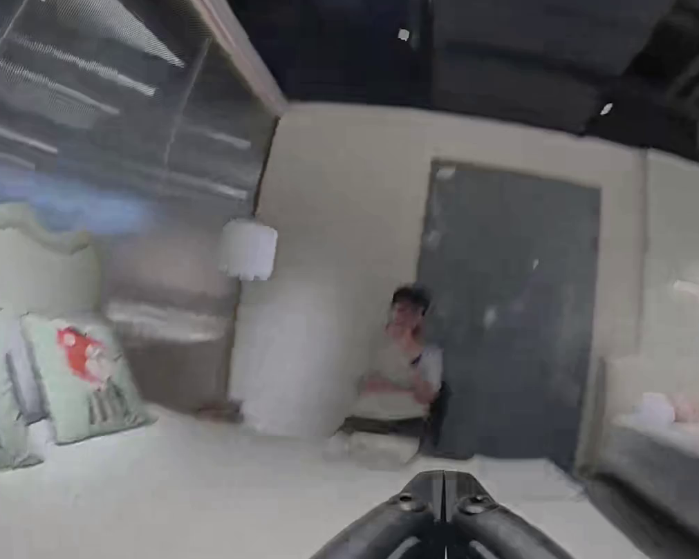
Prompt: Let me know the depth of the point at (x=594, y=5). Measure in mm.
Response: 1506 mm

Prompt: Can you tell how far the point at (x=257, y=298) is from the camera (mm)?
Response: 3118 mm

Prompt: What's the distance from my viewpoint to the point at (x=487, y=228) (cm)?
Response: 288.0 cm

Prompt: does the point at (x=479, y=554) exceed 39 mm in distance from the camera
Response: yes

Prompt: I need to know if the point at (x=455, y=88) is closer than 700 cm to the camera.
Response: yes

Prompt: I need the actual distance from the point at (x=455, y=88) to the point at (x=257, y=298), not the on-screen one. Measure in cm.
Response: 224.2 cm

